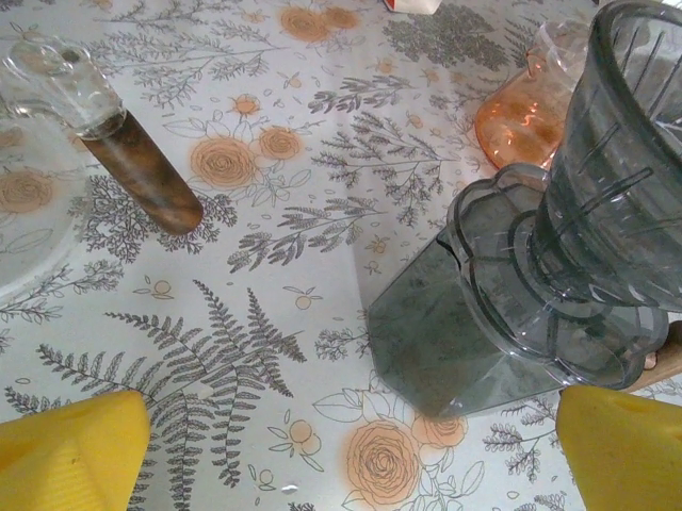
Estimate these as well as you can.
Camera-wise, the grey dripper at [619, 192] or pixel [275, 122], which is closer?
the grey dripper at [619, 192]

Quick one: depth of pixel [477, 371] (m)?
0.163 meters

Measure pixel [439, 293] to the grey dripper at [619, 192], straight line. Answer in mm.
80 millimeters

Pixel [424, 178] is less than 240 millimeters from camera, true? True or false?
false

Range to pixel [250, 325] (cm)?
21.6 centimeters

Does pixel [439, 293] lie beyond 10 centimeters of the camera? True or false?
true

